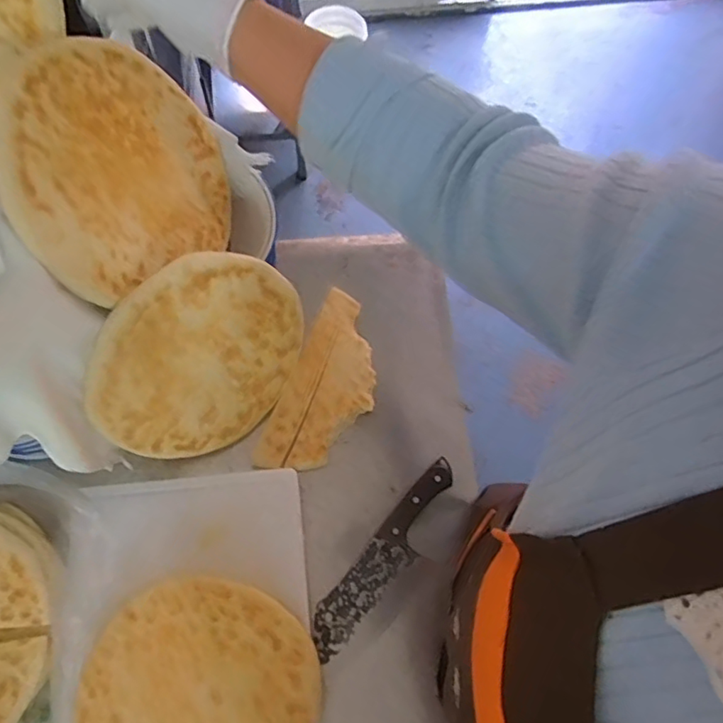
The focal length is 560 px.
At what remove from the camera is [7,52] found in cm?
48.6

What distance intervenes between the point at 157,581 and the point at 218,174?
0.463 metres

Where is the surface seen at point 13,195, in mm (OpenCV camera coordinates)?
(-288, -136, 452)

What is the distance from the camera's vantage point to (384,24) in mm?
1773

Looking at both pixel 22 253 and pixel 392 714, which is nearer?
pixel 22 253

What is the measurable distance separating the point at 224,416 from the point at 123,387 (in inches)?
5.60

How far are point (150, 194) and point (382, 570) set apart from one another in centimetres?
49.4

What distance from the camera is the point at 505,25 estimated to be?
1916mm

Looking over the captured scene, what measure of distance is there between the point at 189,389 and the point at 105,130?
27.2cm

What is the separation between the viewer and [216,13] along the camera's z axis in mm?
405

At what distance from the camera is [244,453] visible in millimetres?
710

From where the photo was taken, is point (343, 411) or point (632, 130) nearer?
point (343, 411)

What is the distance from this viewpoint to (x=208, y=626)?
603mm

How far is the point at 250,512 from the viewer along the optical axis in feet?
2.130

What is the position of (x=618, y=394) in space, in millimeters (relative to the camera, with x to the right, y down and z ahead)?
(114, 16, 261)

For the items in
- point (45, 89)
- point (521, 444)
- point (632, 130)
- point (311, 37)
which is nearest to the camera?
point (311, 37)

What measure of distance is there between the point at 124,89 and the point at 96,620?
0.552 metres

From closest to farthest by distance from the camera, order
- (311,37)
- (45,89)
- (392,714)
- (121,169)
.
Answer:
(311,37)
(45,89)
(121,169)
(392,714)

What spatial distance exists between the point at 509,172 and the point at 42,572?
60.1 centimetres

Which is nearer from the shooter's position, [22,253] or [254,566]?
[22,253]

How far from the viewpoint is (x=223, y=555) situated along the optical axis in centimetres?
62.6

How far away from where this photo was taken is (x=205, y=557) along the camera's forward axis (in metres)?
0.622

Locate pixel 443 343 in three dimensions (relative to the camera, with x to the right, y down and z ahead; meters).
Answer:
(0.106, -0.022, 0.760)
